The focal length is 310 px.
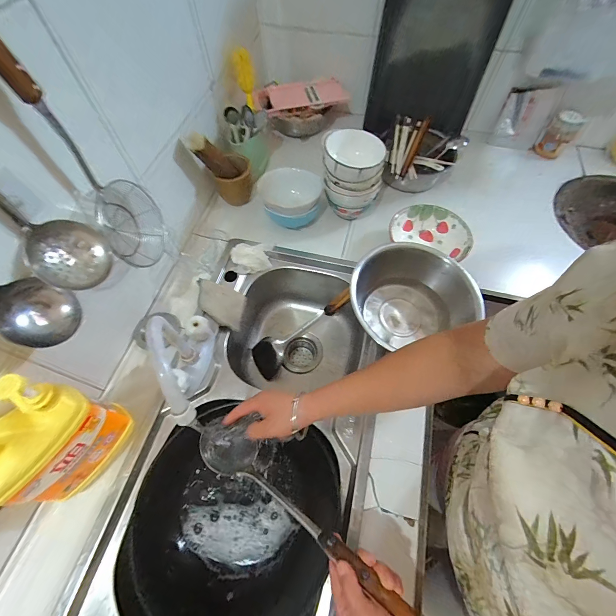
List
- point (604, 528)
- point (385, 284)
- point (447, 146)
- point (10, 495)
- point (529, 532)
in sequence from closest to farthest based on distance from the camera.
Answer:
point (604, 528)
point (529, 532)
point (10, 495)
point (385, 284)
point (447, 146)

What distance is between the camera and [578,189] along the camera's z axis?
834 millimetres

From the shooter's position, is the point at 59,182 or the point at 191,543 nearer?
the point at 59,182

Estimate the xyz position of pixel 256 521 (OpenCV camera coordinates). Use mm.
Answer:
(-90, 376, 547)

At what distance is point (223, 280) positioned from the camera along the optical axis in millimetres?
696

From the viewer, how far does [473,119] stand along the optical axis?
95.0 centimetres

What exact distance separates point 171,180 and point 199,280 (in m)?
0.211

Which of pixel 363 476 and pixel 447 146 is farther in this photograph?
pixel 447 146

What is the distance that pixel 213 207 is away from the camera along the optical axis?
0.758 metres

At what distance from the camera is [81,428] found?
41.8 centimetres

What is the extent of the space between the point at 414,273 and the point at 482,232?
344 millimetres

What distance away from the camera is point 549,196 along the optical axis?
829mm

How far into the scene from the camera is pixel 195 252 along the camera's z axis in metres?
0.715

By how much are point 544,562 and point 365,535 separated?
33.6 centimetres

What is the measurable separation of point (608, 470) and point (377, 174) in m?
0.586

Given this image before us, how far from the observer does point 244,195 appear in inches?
29.68

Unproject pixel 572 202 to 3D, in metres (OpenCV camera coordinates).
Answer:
(0.710, -0.284, 0.834)

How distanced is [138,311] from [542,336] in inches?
25.58

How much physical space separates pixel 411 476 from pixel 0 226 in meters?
0.659

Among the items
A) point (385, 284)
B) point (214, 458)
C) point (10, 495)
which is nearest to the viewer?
point (10, 495)

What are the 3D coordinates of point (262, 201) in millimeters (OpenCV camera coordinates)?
(-112, -261, 760)

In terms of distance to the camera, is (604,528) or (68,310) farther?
(68,310)

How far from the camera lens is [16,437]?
357 millimetres
